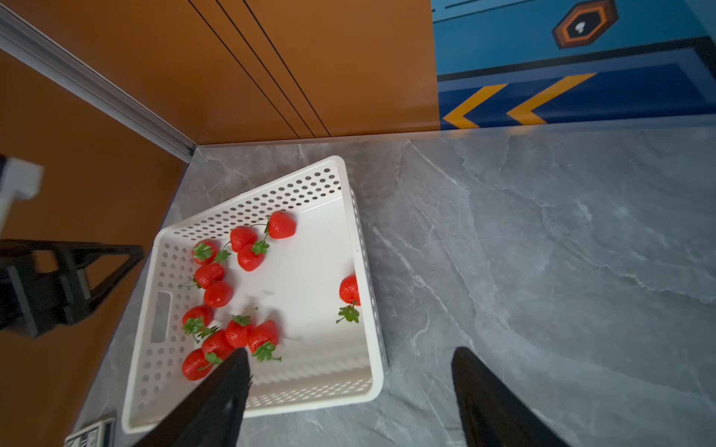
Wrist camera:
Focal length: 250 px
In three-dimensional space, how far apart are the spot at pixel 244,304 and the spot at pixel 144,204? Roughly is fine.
39 cm.
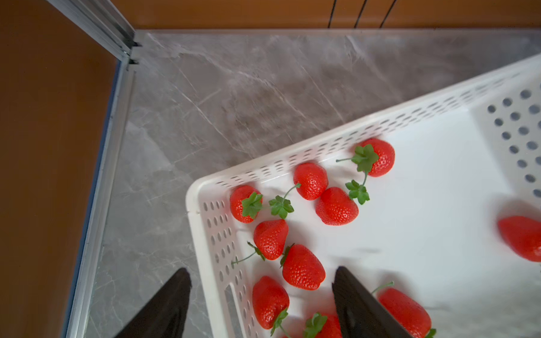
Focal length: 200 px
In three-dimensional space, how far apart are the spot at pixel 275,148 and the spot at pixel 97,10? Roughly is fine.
31 cm.
